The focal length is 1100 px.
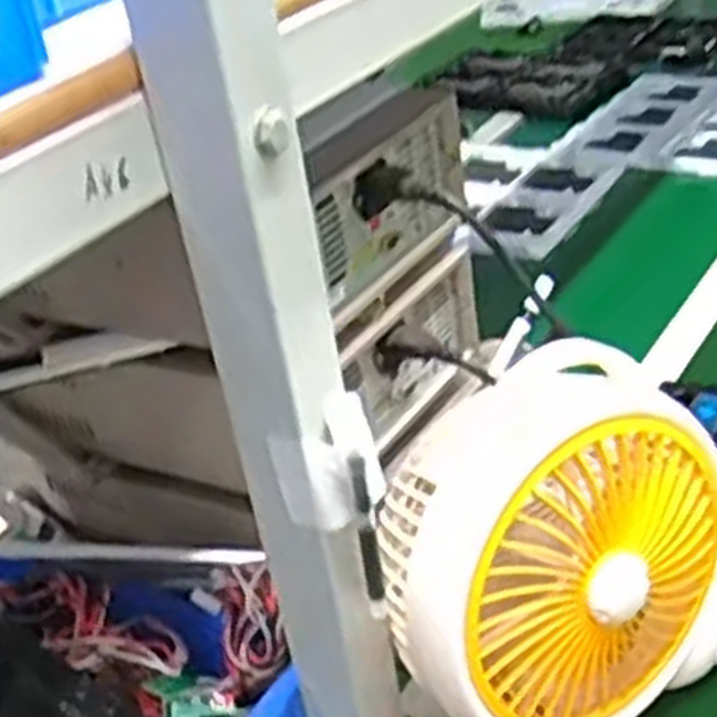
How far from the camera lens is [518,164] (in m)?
1.488

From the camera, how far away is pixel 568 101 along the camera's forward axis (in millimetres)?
1677

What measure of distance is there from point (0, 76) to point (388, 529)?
0.991ft

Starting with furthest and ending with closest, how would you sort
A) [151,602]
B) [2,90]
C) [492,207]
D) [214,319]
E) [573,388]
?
[492,207] > [151,602] > [573,388] > [214,319] > [2,90]

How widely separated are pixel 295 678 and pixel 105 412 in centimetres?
25.6

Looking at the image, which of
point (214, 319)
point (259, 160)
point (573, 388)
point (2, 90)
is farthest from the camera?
point (573, 388)

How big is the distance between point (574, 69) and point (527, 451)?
127.3 centimetres

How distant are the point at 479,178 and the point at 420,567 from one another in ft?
3.082

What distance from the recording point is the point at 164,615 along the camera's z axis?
68.7 cm

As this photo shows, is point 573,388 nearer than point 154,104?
No

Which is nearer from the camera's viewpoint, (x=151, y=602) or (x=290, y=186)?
(x=290, y=186)

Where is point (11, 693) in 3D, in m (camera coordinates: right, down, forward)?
(-0.185, 0.178, 0.577)

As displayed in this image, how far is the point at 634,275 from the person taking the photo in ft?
4.892

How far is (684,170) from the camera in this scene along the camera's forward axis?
1.417 m

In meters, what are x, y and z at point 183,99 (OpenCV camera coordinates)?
(-0.065, -0.095, 0.433)

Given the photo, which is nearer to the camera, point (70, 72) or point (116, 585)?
point (70, 72)

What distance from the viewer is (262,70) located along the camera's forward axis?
436 mm

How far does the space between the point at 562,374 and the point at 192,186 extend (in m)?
0.231

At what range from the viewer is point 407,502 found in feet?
1.896

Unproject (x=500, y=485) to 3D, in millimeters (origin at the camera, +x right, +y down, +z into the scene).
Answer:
(72, 64, 548)

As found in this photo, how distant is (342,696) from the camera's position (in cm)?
58.1

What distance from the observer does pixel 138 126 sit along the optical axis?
442mm

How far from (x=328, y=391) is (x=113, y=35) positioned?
0.169 m
